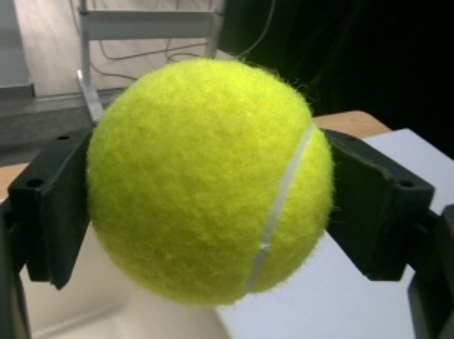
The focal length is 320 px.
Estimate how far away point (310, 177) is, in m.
0.080
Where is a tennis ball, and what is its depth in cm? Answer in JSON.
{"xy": [210, 162], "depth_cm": 7.4}
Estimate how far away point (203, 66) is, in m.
0.086
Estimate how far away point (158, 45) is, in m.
2.394
